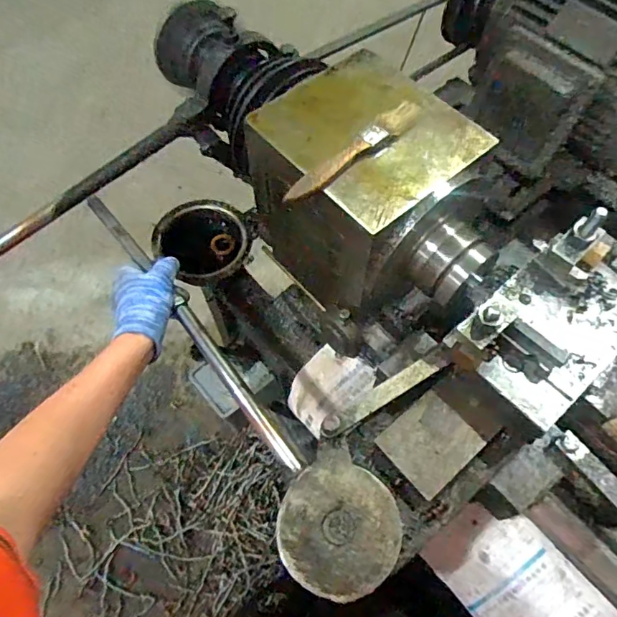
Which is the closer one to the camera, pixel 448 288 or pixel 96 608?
pixel 448 288

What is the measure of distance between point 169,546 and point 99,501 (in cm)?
22.1

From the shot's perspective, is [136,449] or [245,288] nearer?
[245,288]

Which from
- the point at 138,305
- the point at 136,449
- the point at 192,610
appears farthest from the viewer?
the point at 136,449

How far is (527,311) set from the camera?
465 millimetres

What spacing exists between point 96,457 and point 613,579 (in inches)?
46.92

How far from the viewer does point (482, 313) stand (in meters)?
0.406

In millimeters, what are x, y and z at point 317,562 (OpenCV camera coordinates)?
(7, 199, 396)

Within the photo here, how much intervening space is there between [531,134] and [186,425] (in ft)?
3.643

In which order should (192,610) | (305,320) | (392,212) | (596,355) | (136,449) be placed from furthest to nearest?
(136,449)
(192,610)
(305,320)
(596,355)
(392,212)

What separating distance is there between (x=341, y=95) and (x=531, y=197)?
1.149ft

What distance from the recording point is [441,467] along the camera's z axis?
1.444ft

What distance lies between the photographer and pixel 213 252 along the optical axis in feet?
2.373

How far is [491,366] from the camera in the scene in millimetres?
440

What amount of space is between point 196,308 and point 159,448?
666 millimetres

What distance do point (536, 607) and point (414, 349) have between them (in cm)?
28.4

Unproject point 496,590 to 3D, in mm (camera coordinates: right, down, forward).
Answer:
(193, 289, 521)

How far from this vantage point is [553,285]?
47.4cm

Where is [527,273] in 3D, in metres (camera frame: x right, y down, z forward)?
(0.212, -0.034, 0.482)

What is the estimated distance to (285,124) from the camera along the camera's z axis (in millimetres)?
444

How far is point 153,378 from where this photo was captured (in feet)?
4.546

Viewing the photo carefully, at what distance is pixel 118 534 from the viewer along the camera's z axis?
1220 millimetres
